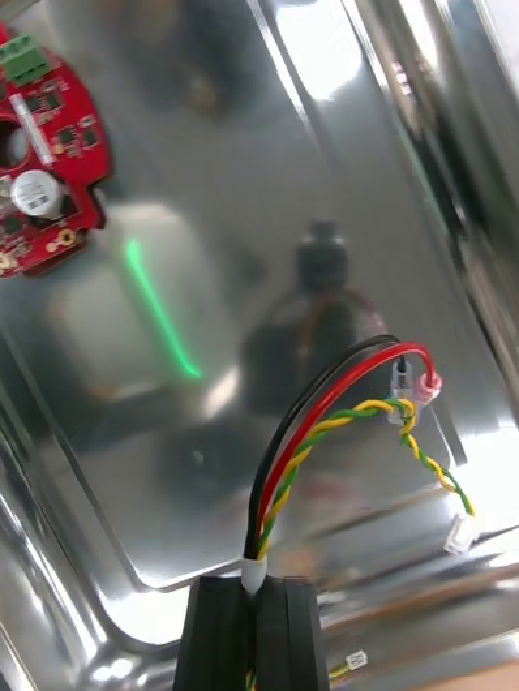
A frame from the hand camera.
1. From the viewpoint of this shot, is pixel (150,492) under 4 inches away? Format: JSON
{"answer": false}
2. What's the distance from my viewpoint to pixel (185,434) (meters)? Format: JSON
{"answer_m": 0.215}
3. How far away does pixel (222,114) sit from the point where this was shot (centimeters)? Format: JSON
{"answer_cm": 19.2}
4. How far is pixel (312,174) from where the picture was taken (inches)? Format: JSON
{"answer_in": 7.5}
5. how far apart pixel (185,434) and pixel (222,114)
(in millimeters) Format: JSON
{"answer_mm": 127}
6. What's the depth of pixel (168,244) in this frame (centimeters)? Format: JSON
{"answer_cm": 20.2}
